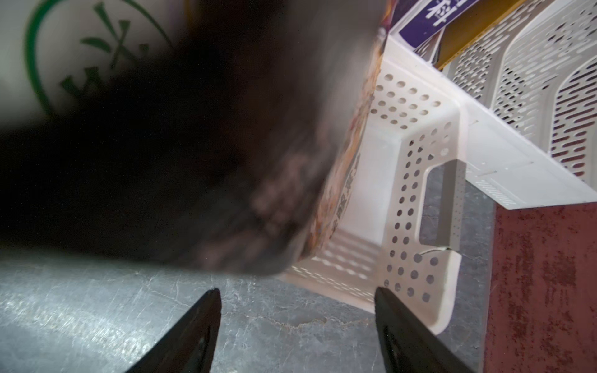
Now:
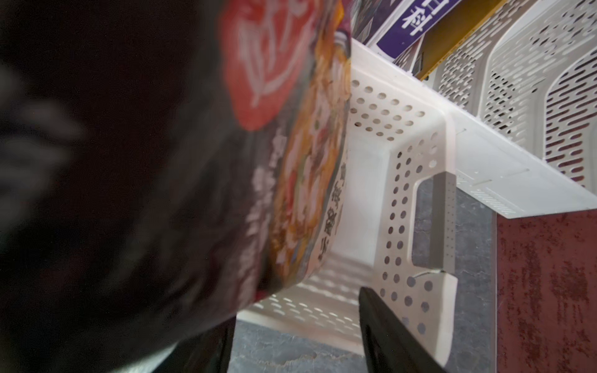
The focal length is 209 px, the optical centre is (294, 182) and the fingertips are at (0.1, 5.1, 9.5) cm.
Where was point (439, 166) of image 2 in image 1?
[451, 154]
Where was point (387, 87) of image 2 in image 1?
[407, 76]
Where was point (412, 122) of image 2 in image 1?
[427, 111]
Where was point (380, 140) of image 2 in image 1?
[393, 127]
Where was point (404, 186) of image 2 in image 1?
[415, 172]
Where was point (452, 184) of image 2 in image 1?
[462, 171]
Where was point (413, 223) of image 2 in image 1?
[422, 206]
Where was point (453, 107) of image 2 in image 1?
[468, 99]
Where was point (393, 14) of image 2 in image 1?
[418, 3]
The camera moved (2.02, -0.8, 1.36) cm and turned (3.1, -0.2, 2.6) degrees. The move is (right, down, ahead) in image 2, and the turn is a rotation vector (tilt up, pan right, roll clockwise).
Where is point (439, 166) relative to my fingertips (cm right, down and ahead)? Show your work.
In image 1: (451, 154)
Lens distortion: small
Without the rotation = (451, 154) rotated by (-3.1, 0.2, -2.6) degrees = (450, 158)
Shift in x = 450 − 439 = 11 px
Pixels from centre = 450 − 294 = 156 px
Depth = (focal length × move right − pixels from centre × move ahead) / shift = (209 × 2.02 − 156 × 1.36) / 11 = (422.18 − 212.16) / 11 = 210.02 / 11 = 19.1 cm
Right of the camera = (x − centre x) × depth / focal length = (439 − 294) × 19.1 / 209 = 13.3 cm
Down from the camera = (y − centre y) × depth / focal length = (166 − 182) × 19.1 / 209 = -1.5 cm
From the fingertips = (right, down, depth) − fingertips = (13.3, -1.5, 19.1) − (0.1, 5.1, 9.5) = (13.2, -6.6, 9.6) cm
Between the fingers? no
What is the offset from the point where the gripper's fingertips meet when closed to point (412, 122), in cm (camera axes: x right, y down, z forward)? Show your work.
In image 1: (427, 111)
Lens distortion: small
Without the rotation = (427, 111) rotated by (-3.1, 0.2, -2.6) degrees = (423, 117)
Shift in x = 423 − 412 = 11 px
Pixels from centre = 423 − 294 = 129 px
Depth = (focal length × move right − pixels from centre × move ahead) / shift = (209 × 2.02 − 129 × 1.36) / 11 = (422.18 − 175.44) / 11 = 246.74 / 11 = 22.4 cm
Right of the camera ≈ 12.6 cm
Down from the camera ≈ -6.1 cm
From the fingertips = (right, down, depth) − fingertips = (12.6, -6.1, 22.4) − (0.1, 5.1, 9.5) = (12.5, -11.2, 12.9) cm
Between the fingers? no
